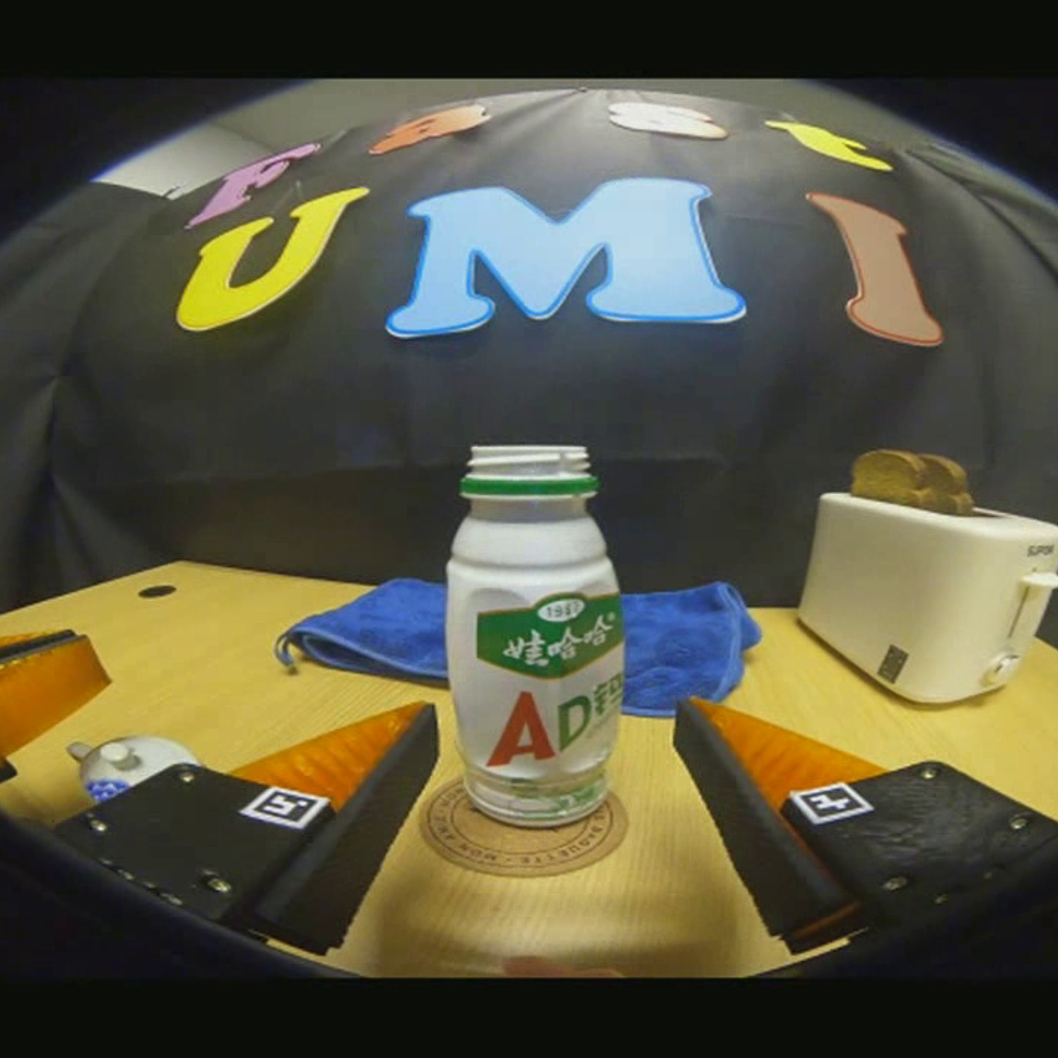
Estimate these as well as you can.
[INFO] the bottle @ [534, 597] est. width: 5.6 cm
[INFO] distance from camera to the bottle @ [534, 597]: 12.4 cm
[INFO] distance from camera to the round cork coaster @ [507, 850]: 15.1 cm
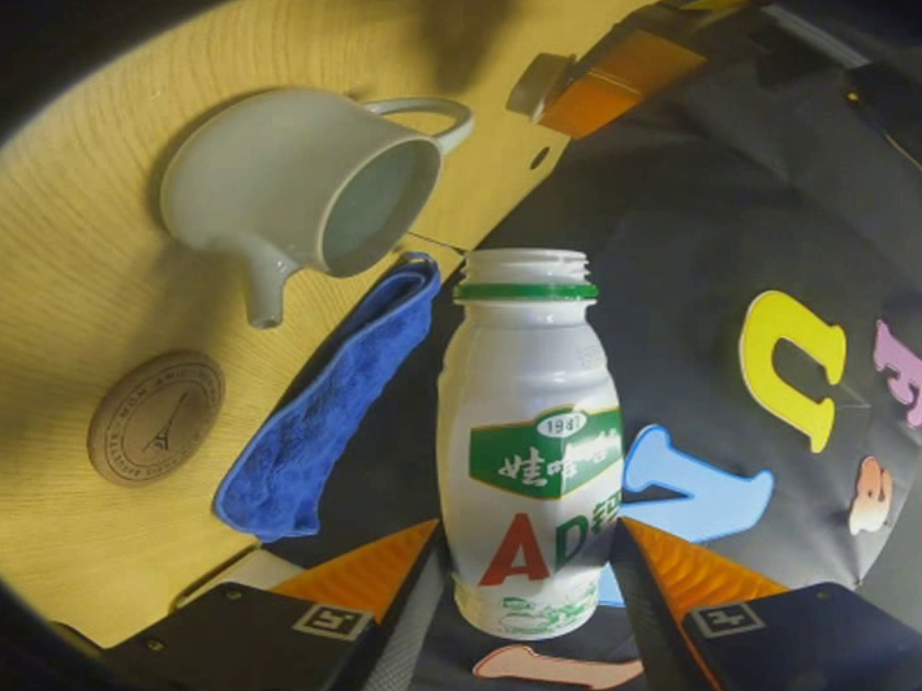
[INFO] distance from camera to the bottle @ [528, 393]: 10.1 cm
